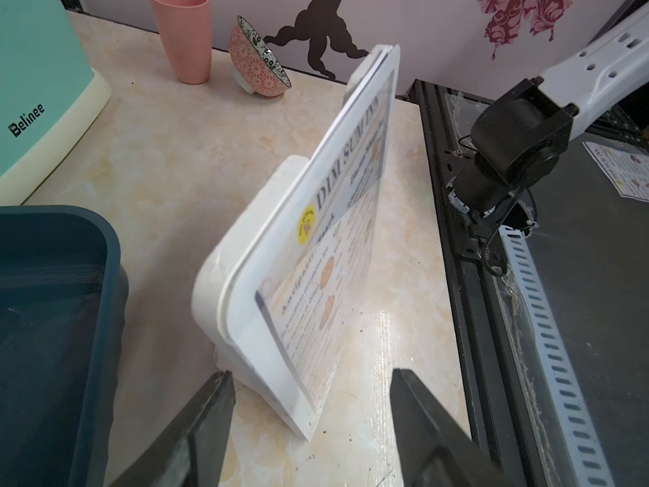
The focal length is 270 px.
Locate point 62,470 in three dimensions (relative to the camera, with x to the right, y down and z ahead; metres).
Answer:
(-0.185, 0.150, 0.186)

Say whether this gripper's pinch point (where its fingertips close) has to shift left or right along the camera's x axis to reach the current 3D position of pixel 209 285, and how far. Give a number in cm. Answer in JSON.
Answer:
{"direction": "left", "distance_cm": 2.3}

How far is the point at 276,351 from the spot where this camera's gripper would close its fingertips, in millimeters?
17

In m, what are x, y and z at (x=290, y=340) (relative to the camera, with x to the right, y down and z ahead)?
(-0.015, 0.038, 0.115)

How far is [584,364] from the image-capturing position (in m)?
0.327

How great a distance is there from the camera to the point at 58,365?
213 millimetres

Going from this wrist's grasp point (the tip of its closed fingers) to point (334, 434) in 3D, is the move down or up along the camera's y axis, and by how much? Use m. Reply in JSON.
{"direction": "down", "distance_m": 0.105}

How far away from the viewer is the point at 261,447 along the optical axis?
221 mm

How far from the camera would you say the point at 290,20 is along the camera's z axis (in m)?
0.520

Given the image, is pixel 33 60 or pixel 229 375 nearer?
pixel 229 375

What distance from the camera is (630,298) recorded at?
15.49 inches

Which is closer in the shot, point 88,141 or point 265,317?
point 265,317

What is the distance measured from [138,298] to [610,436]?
479mm

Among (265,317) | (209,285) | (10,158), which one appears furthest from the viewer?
(10,158)

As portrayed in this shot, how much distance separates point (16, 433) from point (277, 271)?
0.261 m

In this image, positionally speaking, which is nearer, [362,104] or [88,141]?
[362,104]

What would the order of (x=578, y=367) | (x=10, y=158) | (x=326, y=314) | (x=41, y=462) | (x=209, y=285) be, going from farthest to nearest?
1. (x=578, y=367)
2. (x=10, y=158)
3. (x=41, y=462)
4. (x=326, y=314)
5. (x=209, y=285)

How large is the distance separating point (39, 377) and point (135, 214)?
0.159m

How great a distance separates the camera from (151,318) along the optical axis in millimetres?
248

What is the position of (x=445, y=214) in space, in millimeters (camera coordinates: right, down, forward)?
(173, -41, 405)

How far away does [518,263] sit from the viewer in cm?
38.4

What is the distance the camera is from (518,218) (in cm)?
43.0

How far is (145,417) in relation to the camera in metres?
0.212

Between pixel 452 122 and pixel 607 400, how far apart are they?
0.440 metres

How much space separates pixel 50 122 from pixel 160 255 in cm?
18.9

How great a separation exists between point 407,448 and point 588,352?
37.6cm

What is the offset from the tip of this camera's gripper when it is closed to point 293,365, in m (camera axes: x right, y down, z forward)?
(-0.009, 0.006, 0.031)
